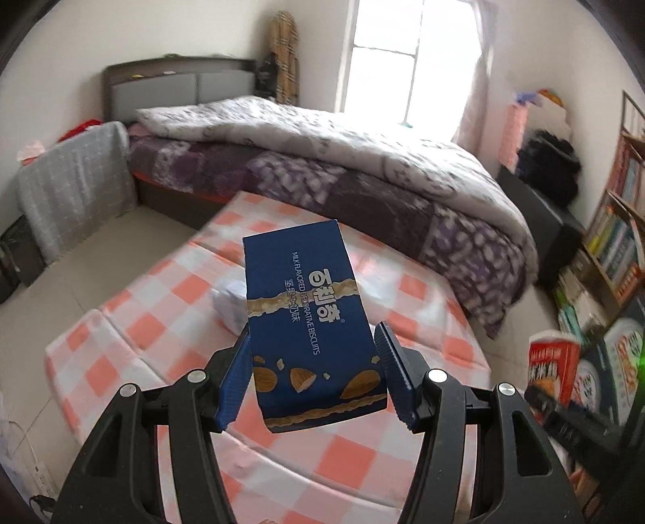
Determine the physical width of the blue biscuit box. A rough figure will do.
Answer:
Around 0.05 metres, I'd say.
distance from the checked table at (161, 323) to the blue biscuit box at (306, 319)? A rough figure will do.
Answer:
Best guess: 0.33 metres.
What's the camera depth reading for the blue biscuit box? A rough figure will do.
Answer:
Somewhere near 0.10 metres.
